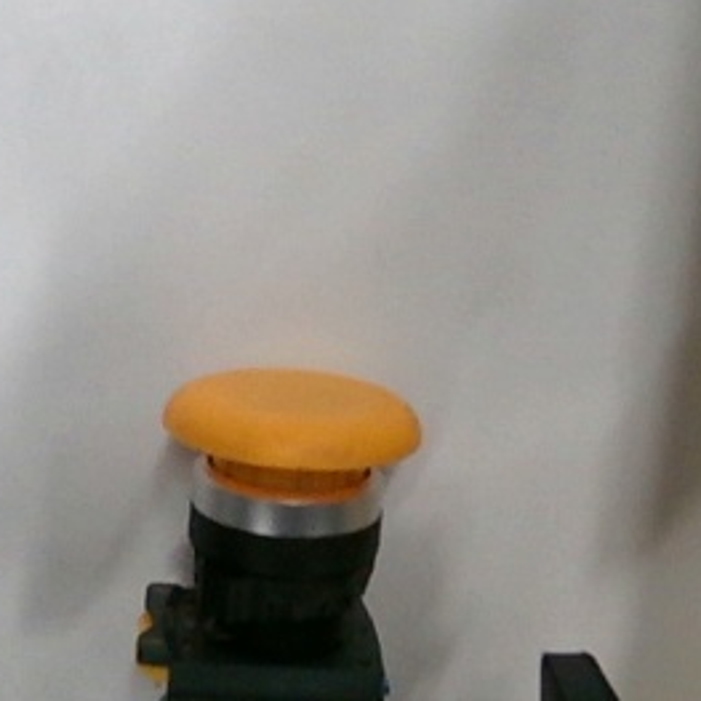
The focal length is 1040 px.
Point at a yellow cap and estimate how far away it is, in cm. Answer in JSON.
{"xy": [275, 427], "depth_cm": 15.1}
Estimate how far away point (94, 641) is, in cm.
18.3
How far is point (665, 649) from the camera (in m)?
0.190
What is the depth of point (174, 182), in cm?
17.3
